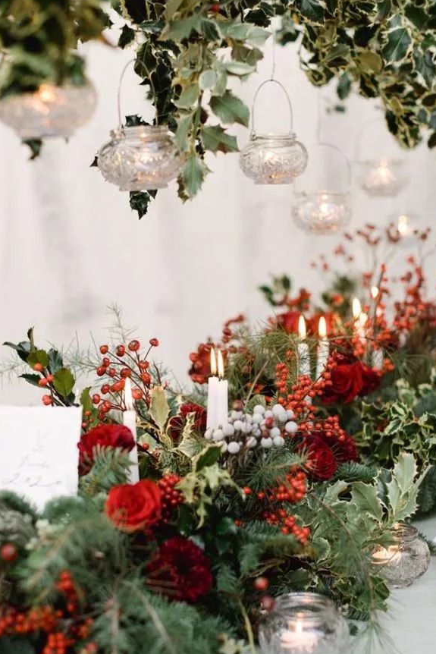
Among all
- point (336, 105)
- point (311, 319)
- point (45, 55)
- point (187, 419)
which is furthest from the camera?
point (336, 105)

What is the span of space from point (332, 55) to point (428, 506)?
31.8 inches

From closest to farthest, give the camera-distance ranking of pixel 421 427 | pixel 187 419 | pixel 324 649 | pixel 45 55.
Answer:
pixel 45 55, pixel 324 649, pixel 187 419, pixel 421 427

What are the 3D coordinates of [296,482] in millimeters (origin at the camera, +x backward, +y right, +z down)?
(-1050, 99, 196)

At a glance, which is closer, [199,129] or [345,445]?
[199,129]

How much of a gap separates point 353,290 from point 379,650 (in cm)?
135

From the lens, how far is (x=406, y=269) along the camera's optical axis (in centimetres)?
294

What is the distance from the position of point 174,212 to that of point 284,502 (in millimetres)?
1809

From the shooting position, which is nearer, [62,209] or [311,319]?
[311,319]

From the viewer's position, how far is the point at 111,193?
8.98 ft

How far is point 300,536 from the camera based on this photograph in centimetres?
101

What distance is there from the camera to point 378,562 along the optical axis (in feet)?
3.87

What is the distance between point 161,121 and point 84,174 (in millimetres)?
1425

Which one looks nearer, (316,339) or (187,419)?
(187,419)

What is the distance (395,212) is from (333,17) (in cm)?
151

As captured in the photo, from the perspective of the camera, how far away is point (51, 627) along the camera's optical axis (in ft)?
2.80

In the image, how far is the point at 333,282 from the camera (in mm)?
2287

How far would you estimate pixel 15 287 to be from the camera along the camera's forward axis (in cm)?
270

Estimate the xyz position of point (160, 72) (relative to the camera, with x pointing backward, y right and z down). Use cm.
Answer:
(-131, -9, -40)

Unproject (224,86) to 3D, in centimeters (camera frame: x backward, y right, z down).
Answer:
(-103, 1, -30)

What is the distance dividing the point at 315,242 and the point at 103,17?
180 cm

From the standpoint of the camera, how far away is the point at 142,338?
2.83m

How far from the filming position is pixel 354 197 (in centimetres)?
295
